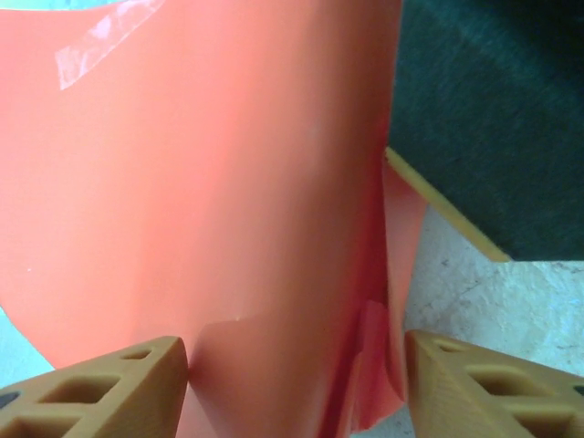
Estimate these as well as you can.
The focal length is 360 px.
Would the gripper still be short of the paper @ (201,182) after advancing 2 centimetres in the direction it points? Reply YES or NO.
YES

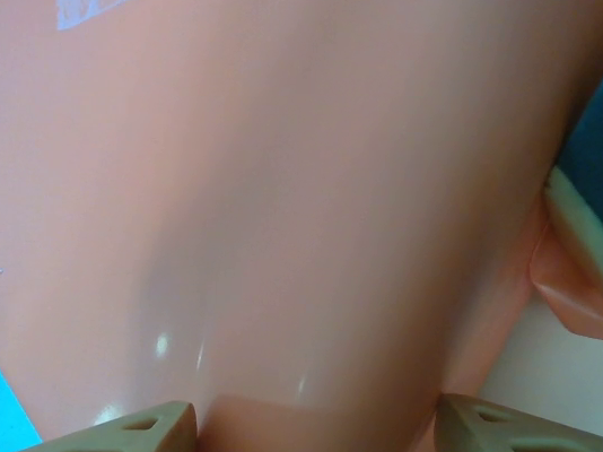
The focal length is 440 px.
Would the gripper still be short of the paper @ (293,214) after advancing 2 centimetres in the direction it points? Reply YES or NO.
NO

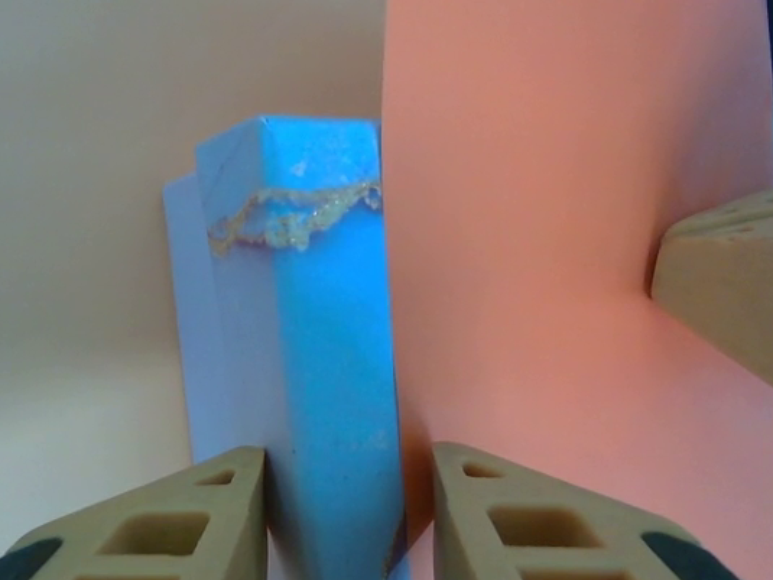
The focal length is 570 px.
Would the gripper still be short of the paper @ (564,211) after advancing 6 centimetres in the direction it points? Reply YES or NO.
NO

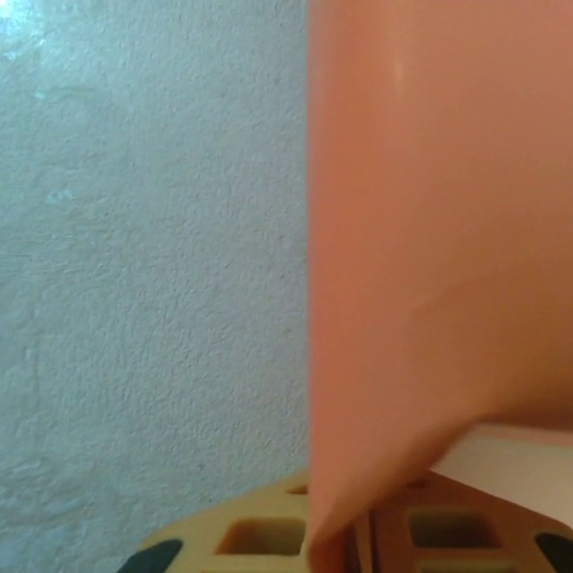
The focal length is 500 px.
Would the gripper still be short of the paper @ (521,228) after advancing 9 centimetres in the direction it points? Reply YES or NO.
NO

